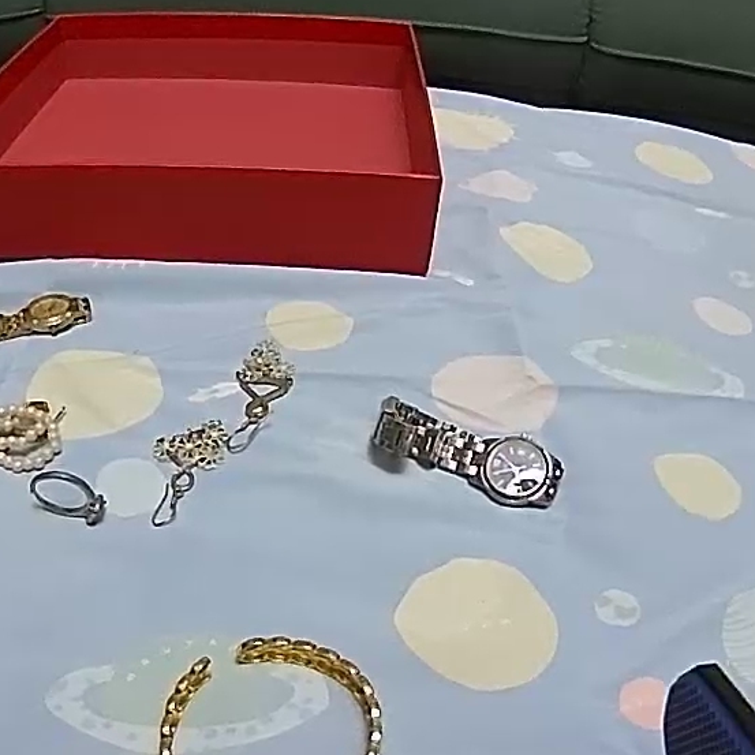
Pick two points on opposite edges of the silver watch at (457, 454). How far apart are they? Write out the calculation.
Real size: about 6.6 cm
Edge pixels: (374, 427), (558, 487)
Size in the image = sqrt((558 - 374)^2 + (487 - 427)^2) = 194 px
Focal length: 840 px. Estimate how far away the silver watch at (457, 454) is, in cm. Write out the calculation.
Depth = focal length * real size / size in the image = 840 * 6.6 / 194 = 28.6 cm
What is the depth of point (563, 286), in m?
0.364
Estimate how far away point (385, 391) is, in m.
0.308
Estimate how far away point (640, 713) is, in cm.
21.3
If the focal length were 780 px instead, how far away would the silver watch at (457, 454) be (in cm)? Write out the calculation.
Depth = focal length * real size / size in the image = 780 * 6.6 / 194 = 26.5 cm
